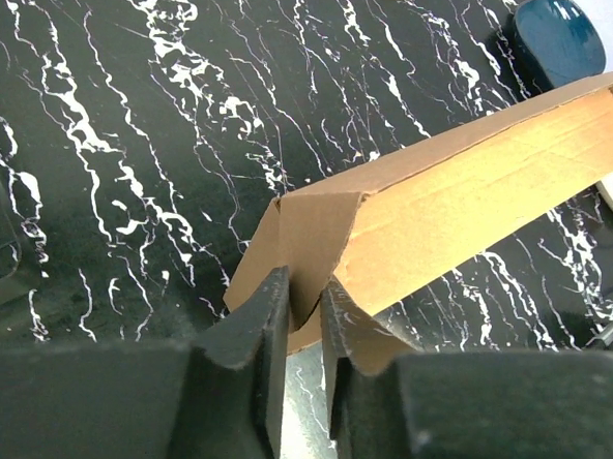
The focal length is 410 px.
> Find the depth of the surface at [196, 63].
It's 0.386 meters away.
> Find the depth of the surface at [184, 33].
It's 0.391 meters away.
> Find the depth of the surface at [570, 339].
It's 0.435 meters away.
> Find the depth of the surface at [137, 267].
It's 0.315 meters away.
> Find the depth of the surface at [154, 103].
It's 0.360 meters away.
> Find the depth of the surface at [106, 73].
It's 0.353 meters away.
